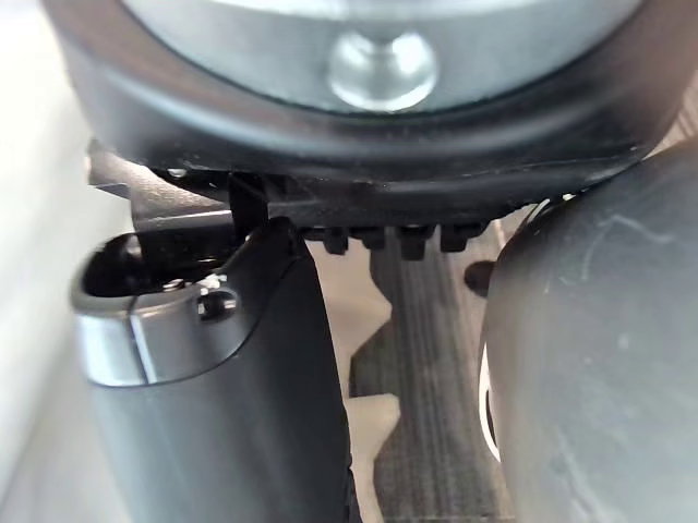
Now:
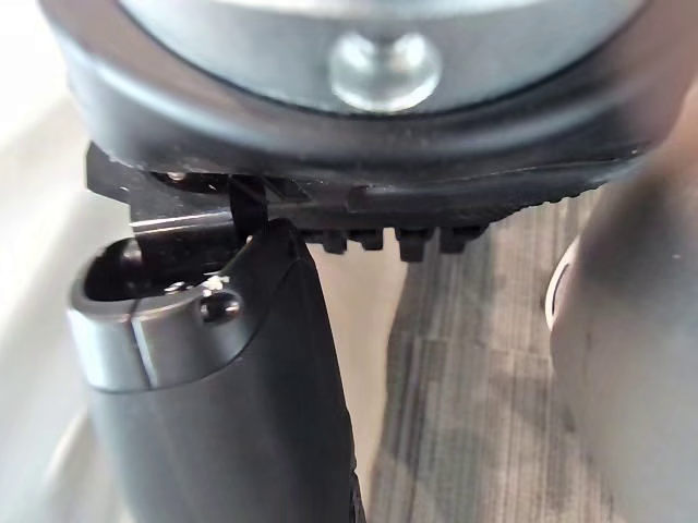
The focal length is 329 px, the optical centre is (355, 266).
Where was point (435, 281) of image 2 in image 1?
[420, 413]
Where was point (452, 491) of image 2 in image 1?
out of view
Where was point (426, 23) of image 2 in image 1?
moved
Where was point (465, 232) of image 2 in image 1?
on the gripper
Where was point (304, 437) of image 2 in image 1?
on the gripper
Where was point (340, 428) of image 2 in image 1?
on the gripper
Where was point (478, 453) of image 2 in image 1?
out of view
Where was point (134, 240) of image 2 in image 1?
on the gripper
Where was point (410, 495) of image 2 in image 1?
out of view
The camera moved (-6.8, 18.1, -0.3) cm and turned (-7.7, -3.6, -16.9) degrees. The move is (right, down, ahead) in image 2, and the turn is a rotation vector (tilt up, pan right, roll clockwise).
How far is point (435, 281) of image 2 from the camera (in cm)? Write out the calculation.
Match in image 1: (420, 413)
Lens distortion: small
With the camera's turn undone = (420, 413) rotated by (7.7, 3.6, 16.9) degrees = (400, 379)
Disparity in y = 379 − 281 = 98 px
Pixels from centre = 379 − 266 = 113 px
Depth = (focal length × move down − pixels from centre × move ahead) ÷ disparity = (329 × 18.1 − 113 × (-0.3)) ÷ 98 = (5954.9 − (-33.9)) ÷ 98 = 5988.8 ÷ 98 = 61.1 cm
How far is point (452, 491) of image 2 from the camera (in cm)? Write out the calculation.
Match in image 1: out of view, so can't triangulate
Depth ≈ 55.8 cm
